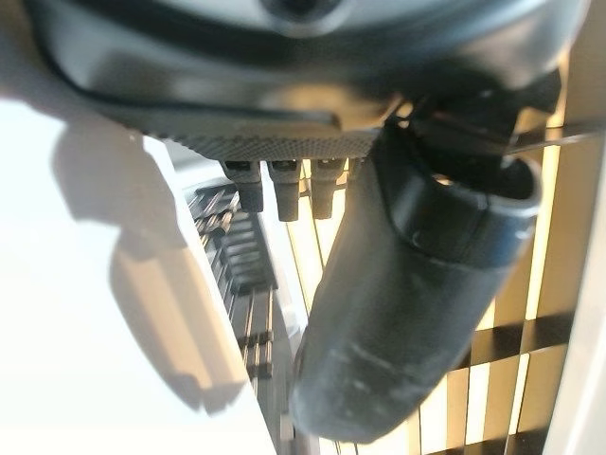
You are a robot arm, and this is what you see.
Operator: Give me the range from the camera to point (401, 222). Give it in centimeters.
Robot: ~5.4 centimeters
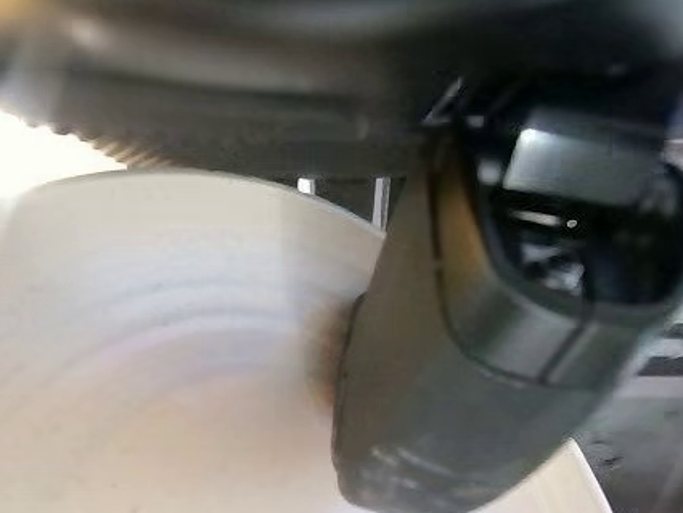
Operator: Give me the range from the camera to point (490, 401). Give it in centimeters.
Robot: ~5.9 centimeters
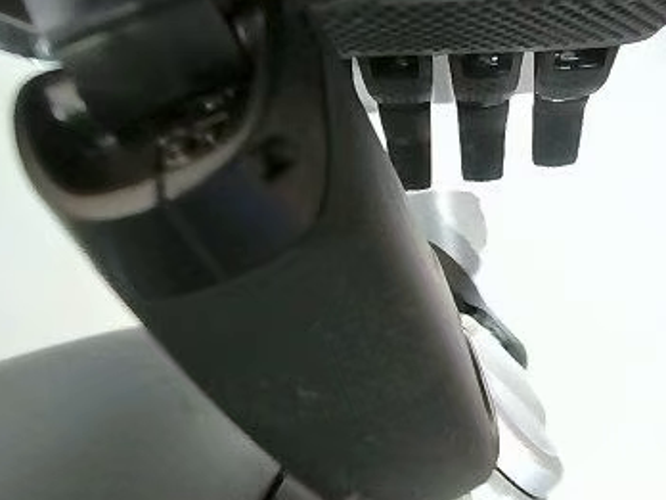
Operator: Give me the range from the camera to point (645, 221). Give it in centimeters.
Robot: ~58.1 centimeters
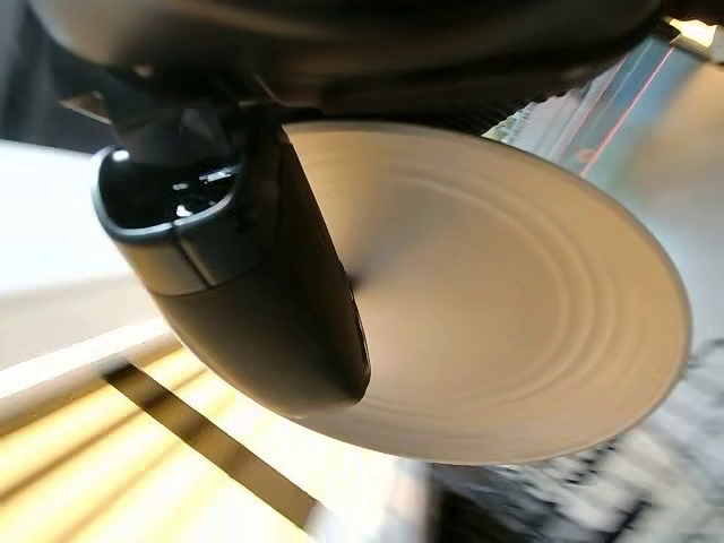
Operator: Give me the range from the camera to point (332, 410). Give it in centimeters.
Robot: ~10.0 centimeters
